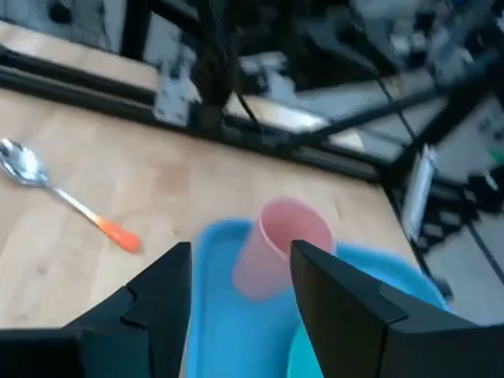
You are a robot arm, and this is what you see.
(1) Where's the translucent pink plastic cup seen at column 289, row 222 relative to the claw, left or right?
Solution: Right.
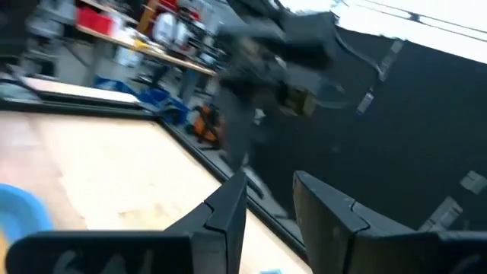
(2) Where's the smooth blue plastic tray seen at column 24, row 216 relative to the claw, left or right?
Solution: Left.
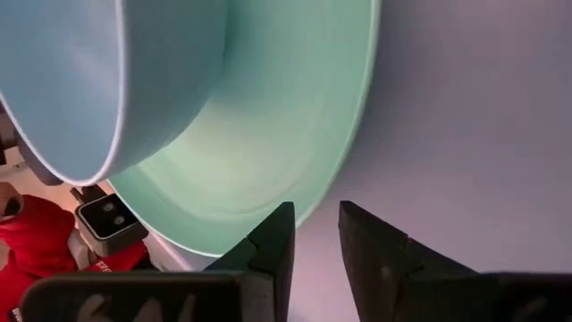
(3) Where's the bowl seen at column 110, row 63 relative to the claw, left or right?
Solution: Left.
